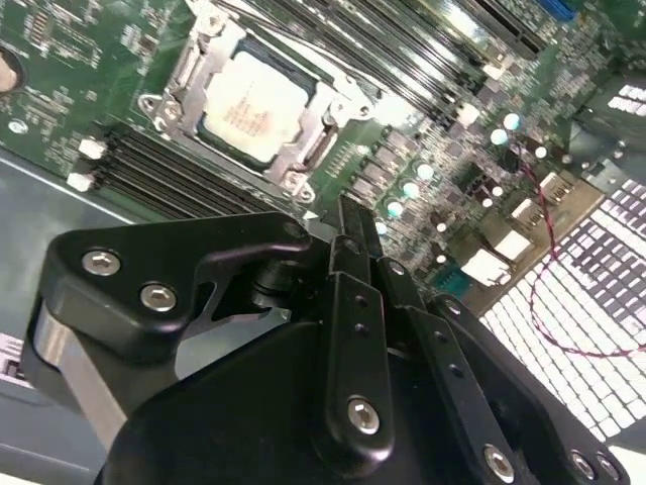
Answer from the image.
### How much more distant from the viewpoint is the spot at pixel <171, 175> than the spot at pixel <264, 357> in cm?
14.5 centimetres

